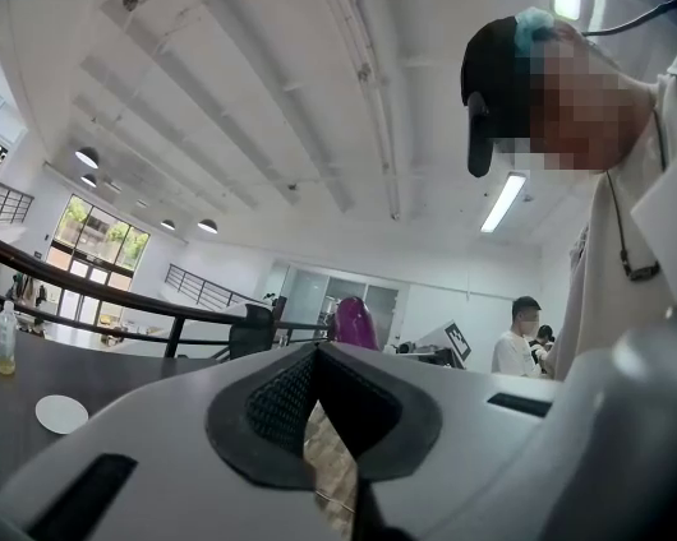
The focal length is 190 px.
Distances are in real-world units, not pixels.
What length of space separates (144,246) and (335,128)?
825.0 centimetres

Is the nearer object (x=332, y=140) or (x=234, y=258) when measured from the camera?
(x=332, y=140)

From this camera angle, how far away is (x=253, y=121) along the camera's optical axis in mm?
2522

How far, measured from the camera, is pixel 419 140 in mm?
2189

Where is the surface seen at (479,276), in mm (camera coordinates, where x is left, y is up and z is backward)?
(-2666, -157, -3290)

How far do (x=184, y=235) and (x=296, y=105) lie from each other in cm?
729.3

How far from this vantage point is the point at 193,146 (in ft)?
10.455

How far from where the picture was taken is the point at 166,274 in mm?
6170

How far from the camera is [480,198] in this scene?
279.1 centimetres

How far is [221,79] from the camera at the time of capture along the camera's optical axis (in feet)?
5.647

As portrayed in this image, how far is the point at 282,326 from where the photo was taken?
2078 mm

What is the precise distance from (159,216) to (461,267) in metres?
9.534

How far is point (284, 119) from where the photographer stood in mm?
2177

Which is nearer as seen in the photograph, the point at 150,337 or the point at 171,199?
the point at 150,337

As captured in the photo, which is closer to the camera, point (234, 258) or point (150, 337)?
point (150, 337)

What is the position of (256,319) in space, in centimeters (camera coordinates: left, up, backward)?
(62.8, -39.1, -140.4)

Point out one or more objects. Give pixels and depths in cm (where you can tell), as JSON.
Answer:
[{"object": "bottle", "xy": [7, 341]}, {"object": "plate", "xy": [60, 414]}, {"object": "eggplant", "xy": [355, 322], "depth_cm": 21.7}]

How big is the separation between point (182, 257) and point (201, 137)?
565.0 cm
